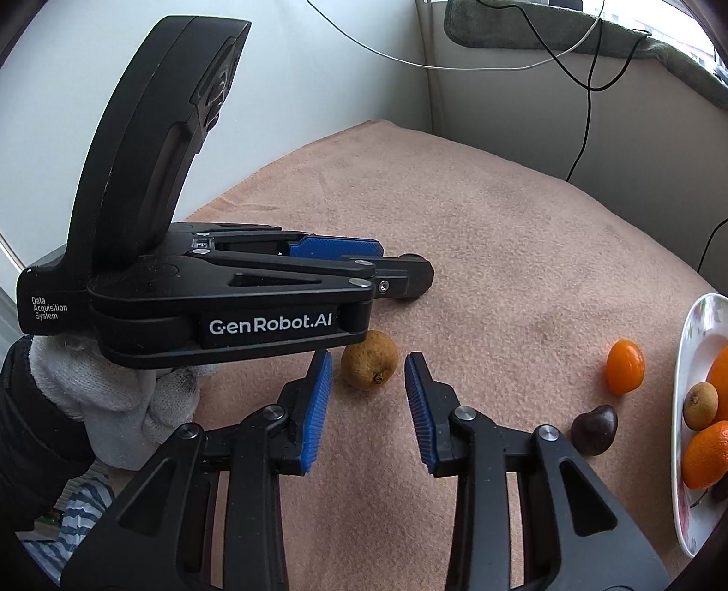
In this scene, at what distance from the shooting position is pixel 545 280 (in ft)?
0.500

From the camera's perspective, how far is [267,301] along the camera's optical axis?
6.5cm

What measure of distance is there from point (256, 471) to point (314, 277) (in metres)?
0.055

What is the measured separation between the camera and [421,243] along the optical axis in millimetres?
191

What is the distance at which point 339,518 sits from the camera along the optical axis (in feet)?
0.320

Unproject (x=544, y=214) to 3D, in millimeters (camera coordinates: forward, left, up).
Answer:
(184, -142, 63)

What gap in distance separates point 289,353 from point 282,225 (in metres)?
0.185

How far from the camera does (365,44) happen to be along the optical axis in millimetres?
268

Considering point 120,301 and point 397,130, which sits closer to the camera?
point 120,301

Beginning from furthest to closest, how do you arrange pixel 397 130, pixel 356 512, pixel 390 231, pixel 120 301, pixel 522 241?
1. pixel 397 130
2. pixel 390 231
3. pixel 522 241
4. pixel 356 512
5. pixel 120 301

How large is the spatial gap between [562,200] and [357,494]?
0.257 m

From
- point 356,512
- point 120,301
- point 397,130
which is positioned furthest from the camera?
point 397,130

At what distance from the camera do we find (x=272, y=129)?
0.907 ft

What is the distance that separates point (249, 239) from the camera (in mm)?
132

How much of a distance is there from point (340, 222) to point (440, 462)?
0.191 metres

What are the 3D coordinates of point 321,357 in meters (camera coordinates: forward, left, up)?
(0.110, 0.017, -0.025)

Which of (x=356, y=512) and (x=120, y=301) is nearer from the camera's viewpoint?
(x=120, y=301)

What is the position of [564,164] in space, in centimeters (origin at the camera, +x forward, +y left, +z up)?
(28.6, -27.6, 17.8)

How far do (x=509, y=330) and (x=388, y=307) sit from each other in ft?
0.232

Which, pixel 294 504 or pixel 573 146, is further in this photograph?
pixel 573 146

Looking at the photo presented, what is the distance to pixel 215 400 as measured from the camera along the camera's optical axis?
143 mm

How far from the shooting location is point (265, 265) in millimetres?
85

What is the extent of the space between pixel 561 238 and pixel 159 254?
231 mm
